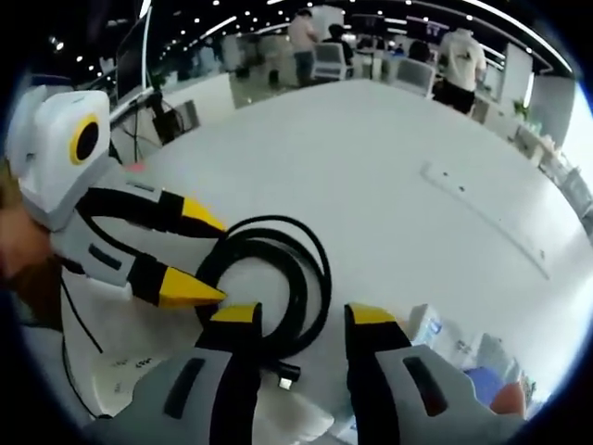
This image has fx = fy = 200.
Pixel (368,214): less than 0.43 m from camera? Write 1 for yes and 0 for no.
1
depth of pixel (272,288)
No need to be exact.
0.14 m.
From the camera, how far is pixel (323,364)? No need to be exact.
0.10 m.
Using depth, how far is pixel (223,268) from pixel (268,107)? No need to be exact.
0.42 m.
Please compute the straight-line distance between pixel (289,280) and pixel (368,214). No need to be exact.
0.10 m.
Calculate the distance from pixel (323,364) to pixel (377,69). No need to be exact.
3.70 m.
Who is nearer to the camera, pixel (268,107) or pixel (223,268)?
Pixel (223,268).
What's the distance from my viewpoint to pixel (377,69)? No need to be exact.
2.40 m.
